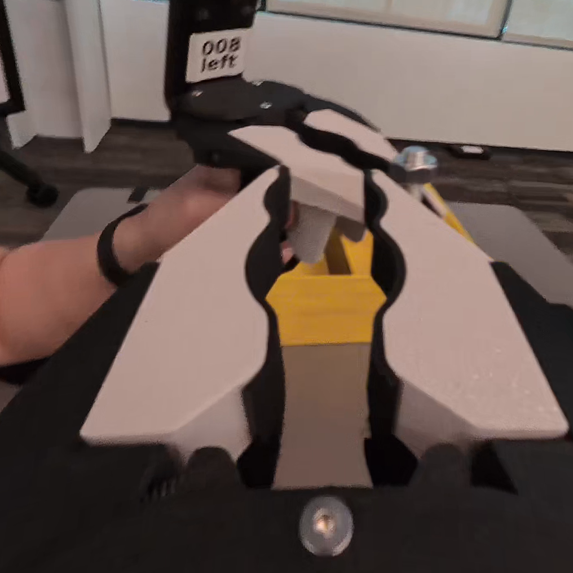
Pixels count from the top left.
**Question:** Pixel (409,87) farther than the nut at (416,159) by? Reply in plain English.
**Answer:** About 2.58 m.

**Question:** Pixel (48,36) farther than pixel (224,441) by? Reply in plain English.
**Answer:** About 2.20 m.

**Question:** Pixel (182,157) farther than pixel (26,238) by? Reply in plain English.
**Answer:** About 0.71 m.

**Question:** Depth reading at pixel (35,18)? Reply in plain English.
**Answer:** Pixel (35,18) sits about 2.22 m away.

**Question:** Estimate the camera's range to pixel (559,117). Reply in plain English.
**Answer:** That's 2.91 m.

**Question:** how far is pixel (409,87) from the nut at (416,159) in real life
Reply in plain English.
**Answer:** 2.98 m or so.

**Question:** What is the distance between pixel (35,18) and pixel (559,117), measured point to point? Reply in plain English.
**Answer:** approx 3.29 m

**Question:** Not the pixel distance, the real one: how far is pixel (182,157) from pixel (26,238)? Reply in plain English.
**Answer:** I'd say 0.99 m.

